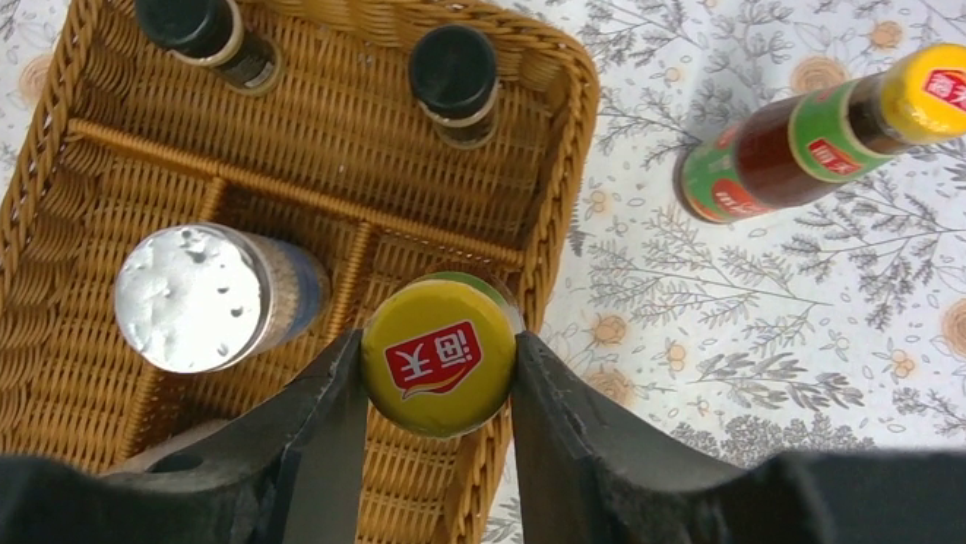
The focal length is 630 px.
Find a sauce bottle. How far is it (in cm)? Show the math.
Pixel: (822, 136)
Endpoints: (820, 90), (852, 178)
Apparent size = √((852 - 820)² + (178 - 90)²) = 94 px
True size ≈ 3.9 cm
Distance = focal length · true size / apparent size = 630 · 3.9 / 94 = 26.1 cm
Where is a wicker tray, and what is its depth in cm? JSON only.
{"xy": [314, 165], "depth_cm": 39.3}
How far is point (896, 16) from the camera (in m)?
0.408
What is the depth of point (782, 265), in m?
0.400
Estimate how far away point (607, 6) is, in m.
0.408
